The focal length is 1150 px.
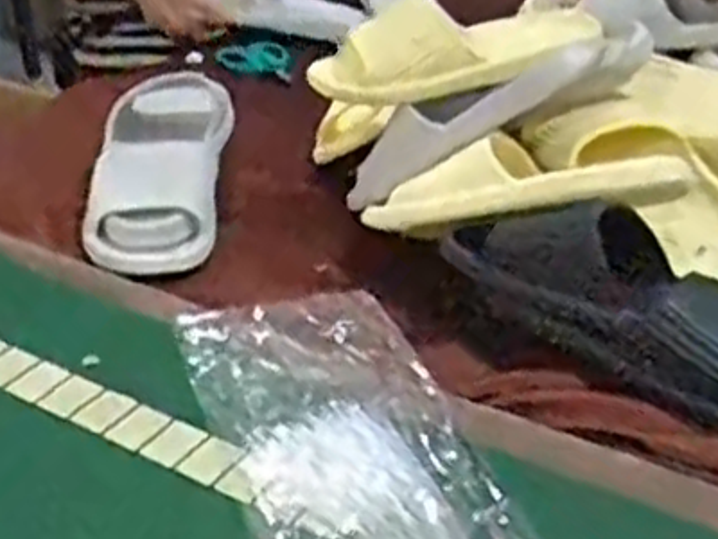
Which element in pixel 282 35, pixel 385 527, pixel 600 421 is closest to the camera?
pixel 385 527

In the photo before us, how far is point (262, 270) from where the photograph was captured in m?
0.98

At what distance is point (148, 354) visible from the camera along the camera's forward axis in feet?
2.70

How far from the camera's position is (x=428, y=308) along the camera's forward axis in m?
0.88

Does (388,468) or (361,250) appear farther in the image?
(361,250)

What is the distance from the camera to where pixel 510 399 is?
77.5cm

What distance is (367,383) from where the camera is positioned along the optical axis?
0.78 metres

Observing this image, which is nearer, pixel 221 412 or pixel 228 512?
pixel 228 512

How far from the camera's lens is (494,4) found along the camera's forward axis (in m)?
1.72

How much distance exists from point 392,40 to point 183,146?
21.7 centimetres

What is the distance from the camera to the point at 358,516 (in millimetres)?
672

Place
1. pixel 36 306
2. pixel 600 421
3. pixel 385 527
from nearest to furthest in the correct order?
1. pixel 385 527
2. pixel 600 421
3. pixel 36 306

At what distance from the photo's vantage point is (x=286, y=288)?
95.1 cm

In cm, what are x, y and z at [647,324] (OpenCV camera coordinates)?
(19.5, 3.7, 77.8)

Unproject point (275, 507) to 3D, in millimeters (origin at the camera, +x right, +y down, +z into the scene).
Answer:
(-50, 143, 688)

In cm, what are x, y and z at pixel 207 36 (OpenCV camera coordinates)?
(-19.3, -29.6, 148.3)

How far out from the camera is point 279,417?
2.487 feet

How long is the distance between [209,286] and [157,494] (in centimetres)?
30.9

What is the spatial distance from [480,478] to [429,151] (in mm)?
353

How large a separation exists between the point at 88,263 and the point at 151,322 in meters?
0.14

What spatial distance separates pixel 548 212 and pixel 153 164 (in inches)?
15.66

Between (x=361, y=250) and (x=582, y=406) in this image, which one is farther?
(x=361, y=250)

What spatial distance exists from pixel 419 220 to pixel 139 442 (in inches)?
11.43
